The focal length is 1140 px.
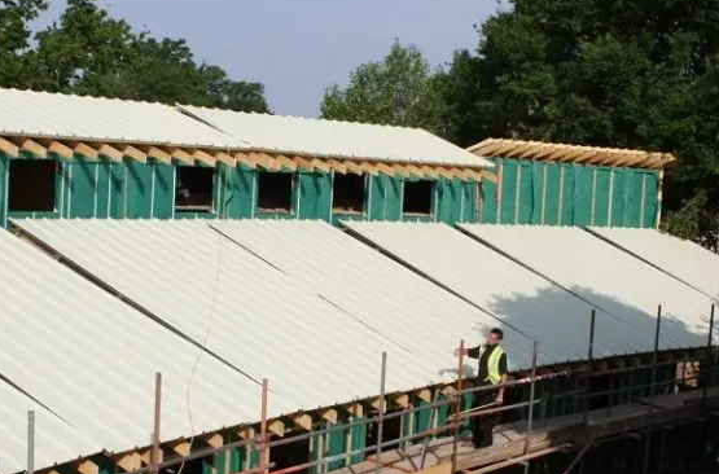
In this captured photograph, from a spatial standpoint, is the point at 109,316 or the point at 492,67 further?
the point at 492,67

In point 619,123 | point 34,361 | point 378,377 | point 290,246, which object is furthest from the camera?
point 619,123

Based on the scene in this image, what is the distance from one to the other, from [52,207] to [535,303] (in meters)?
8.86

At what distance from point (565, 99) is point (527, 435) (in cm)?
2173

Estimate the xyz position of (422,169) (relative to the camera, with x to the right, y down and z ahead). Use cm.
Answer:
(129, -138, 2324)

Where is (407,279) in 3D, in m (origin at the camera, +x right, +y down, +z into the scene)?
(0.83, 0.74, 19.93)

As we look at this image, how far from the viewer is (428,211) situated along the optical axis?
79.4ft

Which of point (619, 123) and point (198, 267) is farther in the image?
point (619, 123)

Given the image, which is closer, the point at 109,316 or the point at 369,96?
the point at 109,316

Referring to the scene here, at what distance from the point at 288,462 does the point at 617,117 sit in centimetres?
2328

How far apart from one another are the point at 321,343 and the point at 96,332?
135 inches

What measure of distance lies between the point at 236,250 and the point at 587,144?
21936 millimetres

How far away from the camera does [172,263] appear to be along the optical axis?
54.9 feet

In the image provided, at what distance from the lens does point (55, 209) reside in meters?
17.0

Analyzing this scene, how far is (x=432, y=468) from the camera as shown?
15898mm

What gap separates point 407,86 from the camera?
69020mm

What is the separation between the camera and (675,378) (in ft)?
79.3

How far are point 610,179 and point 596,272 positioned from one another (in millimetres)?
5059

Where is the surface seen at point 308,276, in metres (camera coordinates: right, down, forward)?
(-0.82, 0.64, 18.29)

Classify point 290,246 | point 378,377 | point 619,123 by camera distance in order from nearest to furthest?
point 378,377, point 290,246, point 619,123

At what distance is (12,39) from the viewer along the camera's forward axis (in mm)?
35158

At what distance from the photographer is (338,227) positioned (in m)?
21.7

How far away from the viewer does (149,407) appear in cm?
1227
